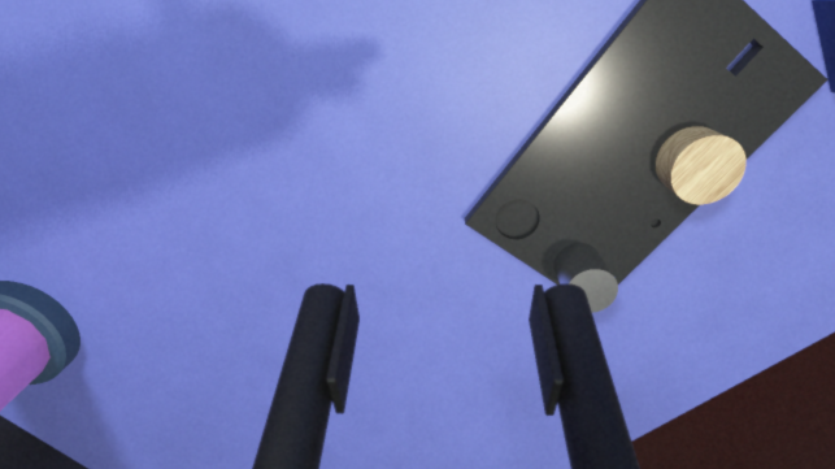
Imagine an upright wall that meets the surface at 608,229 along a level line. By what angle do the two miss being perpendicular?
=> 0°
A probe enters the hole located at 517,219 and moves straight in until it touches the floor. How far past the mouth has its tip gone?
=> 5 millimetres
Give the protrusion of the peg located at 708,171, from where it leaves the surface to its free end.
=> 23 millimetres
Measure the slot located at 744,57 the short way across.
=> 9 millimetres
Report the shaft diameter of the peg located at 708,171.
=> 44 millimetres
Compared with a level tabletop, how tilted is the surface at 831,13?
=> 90°
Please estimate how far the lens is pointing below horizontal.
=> 64°
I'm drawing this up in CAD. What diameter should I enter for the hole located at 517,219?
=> 31 millimetres
